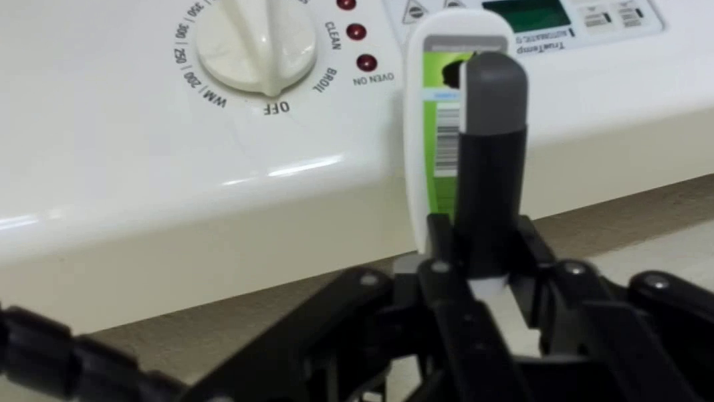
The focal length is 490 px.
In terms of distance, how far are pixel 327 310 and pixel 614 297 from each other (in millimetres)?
67

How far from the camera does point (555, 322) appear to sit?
12.1 cm

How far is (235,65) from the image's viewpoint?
0.20m

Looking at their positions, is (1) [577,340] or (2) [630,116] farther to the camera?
(2) [630,116]

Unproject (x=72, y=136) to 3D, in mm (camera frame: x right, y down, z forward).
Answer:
(-109, -25, 195)

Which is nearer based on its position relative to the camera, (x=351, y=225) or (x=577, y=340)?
(x=577, y=340)

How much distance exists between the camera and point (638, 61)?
0.789ft

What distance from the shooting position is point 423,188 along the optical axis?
17.3 centimetres

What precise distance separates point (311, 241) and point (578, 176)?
14.3cm

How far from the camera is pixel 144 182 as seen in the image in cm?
19.2

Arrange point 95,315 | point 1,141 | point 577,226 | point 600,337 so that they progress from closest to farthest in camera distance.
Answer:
1. point 600,337
2. point 1,141
3. point 95,315
4. point 577,226

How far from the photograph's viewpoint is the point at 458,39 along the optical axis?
164 millimetres

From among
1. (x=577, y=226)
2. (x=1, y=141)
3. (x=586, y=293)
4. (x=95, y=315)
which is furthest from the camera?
(x=577, y=226)

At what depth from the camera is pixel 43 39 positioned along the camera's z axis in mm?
208

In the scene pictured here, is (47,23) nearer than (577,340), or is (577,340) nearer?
(577,340)

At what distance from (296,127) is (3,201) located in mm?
108

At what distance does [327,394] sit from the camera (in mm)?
103

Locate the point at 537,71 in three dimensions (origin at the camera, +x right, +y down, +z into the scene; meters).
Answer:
(0.087, -0.062, 0.231)

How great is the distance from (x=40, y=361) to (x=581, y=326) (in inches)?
4.65

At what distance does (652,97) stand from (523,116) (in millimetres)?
145

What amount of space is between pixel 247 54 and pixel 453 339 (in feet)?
0.49

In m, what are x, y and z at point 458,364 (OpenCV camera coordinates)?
(0.018, 0.028, 0.084)

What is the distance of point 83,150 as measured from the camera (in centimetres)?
19.4
